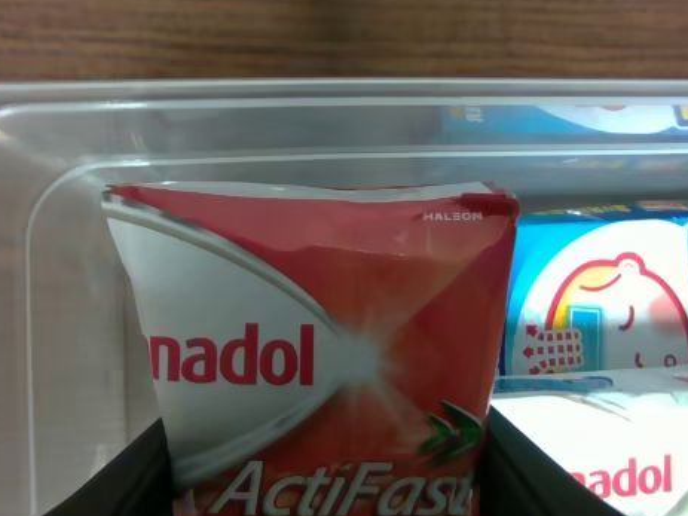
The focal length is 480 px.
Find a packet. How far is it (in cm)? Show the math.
Location: (321, 293)
Edges: (150, 353), (497, 353)
Span in pixels = 497 - 150 = 347 px
Real span ≈ 5.2 cm
Depth = focal length * real span / span in pixels = 480 * 5.2 / 347 = 7.2 cm
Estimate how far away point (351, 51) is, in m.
0.192
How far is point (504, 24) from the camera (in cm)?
20.2
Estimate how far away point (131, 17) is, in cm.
18.1
